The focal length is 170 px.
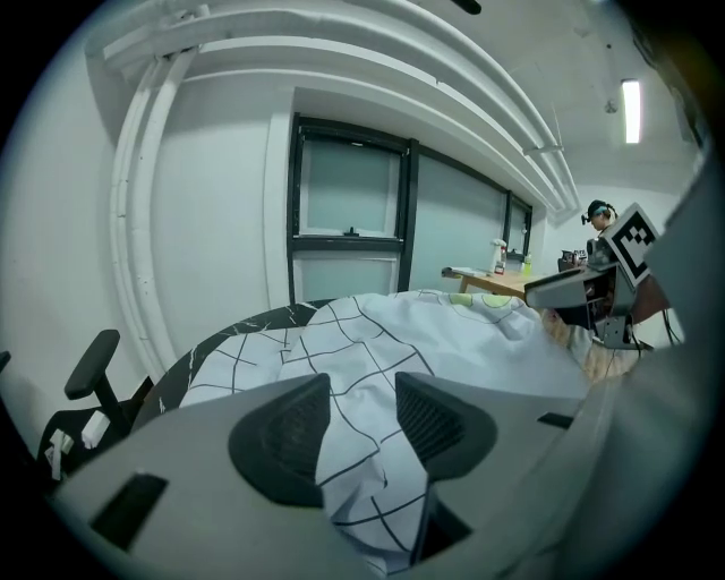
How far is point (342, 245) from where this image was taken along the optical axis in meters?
1.165

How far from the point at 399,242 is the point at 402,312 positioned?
112.5cm

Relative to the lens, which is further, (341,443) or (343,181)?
(343,181)

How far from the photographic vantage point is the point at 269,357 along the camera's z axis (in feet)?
0.633

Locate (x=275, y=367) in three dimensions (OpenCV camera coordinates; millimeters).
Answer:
(-96, 92, 176)

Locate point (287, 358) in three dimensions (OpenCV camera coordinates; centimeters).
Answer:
(-8.8, 8.7, 19.2)

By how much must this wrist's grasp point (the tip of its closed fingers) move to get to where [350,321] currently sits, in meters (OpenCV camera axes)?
(-0.022, 0.001, 0.166)

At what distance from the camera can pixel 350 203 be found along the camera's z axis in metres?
1.157

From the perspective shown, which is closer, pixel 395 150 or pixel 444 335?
pixel 444 335

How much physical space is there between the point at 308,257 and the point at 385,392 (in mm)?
1118

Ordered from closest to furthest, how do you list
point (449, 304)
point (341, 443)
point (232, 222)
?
1. point (341, 443)
2. point (449, 304)
3. point (232, 222)

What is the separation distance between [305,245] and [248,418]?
1.125 meters

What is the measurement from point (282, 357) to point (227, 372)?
0.222ft

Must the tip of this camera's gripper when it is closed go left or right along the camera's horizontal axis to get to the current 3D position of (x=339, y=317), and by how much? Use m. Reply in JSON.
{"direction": "left", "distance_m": 0.041}

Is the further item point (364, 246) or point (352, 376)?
point (364, 246)

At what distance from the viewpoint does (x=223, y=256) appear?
27.27 inches

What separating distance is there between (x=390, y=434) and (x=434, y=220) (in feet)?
5.288

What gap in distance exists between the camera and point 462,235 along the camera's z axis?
157.9 cm

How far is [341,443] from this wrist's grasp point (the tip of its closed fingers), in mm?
84

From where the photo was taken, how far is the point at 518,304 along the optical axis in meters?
0.203

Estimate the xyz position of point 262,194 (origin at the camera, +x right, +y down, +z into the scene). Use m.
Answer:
(-0.455, -0.440, 0.683)

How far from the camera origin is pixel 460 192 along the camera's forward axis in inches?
56.38

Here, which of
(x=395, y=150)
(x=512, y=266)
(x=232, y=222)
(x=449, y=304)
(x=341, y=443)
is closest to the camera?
(x=341, y=443)

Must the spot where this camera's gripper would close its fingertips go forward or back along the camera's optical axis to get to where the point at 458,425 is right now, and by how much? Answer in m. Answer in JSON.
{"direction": "back", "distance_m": 0.064}

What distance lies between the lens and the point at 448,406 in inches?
2.10

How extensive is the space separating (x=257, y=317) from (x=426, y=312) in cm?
43.7

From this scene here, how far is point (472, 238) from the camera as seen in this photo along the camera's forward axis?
165.1 cm
